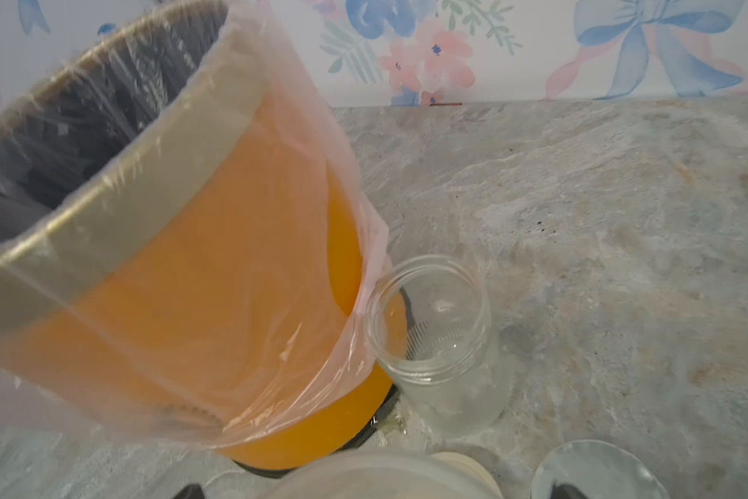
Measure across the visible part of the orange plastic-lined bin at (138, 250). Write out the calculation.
True size ~ 21.4 cm
Edges: (94, 420), (253, 9)
Apparent size = sqrt((253 - 94)**2 + (420 - 9)**2) = 441 px
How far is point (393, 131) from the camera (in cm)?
56.7
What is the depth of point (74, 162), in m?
0.289
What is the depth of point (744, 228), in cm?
31.7
